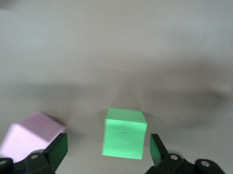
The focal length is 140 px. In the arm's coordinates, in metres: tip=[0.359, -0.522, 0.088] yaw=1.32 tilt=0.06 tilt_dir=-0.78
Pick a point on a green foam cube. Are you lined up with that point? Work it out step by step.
Green foam cube: at (125, 133)
Where the gripper would land: (111, 126)
Gap right in the picture ≈ 0.020 m
Gap up in the picture ≈ -0.011 m
Picture right, in the arm's axes = (cos(yaw), sin(yaw)) = (cos(1.32), sin(1.32)) = (0.248, 0.969)
Picture up, in the arm's axes = (-sin(yaw), cos(yaw)) = (-0.969, 0.248)
Move = gap right × picture right + gap up × picture up = 0.020 × (0.248, 0.969) + (-0.011) × (-0.969, 0.248) = (0.016, 0.017) m
Target = tip + move = (0.359, -0.522) + (0.016, 0.017) = (0.375, -0.505) m
Distance to move = √(0.016² + 0.017²) = 0.023 m
Lined up (within 0.02 m)? 0.023 ≥ 0.02, so no
